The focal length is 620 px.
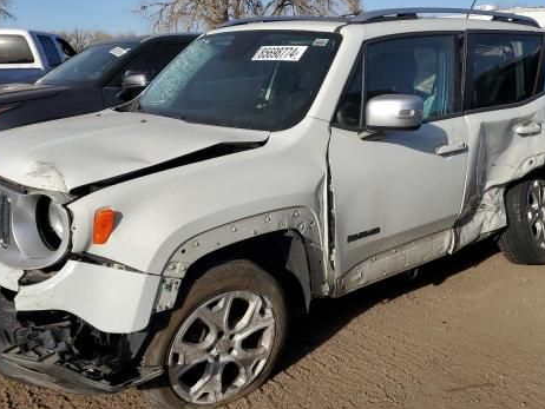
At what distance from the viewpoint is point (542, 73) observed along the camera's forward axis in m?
4.99

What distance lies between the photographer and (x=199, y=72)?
4.08 m

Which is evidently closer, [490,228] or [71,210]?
[71,210]

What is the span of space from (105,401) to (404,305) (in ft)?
7.14

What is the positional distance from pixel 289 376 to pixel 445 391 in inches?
33.3

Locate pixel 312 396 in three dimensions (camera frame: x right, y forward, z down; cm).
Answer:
(21, 324, 101)

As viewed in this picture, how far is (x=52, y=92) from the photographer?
593 centimetres

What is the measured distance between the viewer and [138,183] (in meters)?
2.65

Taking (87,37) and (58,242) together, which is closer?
(58,242)

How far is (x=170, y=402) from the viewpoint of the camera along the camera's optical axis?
2.91 m

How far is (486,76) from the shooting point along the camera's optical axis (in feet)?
14.3

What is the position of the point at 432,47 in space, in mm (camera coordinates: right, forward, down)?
(1026, 4020, -1006)

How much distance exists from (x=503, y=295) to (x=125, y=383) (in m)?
3.06

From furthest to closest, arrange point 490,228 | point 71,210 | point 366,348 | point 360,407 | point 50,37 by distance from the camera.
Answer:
point 50,37 > point 490,228 > point 366,348 > point 360,407 > point 71,210

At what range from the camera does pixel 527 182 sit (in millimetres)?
4867

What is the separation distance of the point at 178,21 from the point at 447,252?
85.4 feet

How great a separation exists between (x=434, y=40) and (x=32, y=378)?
3.08 metres

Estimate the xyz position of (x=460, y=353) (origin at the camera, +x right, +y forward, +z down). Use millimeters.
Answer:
(1142, 3746, 902)

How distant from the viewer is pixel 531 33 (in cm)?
494

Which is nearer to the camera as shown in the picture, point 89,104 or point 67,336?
point 67,336

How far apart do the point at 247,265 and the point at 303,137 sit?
0.73 m

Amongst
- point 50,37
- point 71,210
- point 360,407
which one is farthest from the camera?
point 50,37

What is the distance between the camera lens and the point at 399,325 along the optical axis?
4064mm
